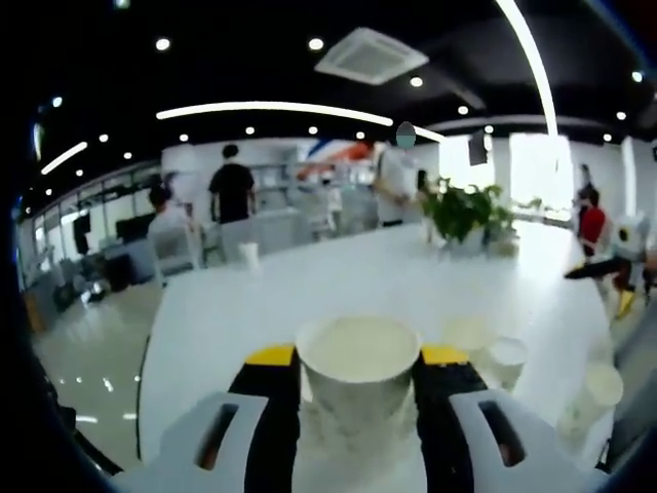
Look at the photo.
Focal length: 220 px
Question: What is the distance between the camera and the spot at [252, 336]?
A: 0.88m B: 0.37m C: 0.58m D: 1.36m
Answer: B

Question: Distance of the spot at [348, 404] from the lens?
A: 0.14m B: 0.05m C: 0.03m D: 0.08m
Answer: D

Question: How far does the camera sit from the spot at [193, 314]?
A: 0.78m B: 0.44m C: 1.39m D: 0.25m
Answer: B

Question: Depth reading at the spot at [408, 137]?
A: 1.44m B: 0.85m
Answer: A

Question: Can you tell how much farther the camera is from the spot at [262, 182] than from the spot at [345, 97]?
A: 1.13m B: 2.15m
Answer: A

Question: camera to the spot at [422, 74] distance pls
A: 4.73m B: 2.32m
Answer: B

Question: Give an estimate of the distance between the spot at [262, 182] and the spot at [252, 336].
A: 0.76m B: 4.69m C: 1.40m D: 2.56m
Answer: B

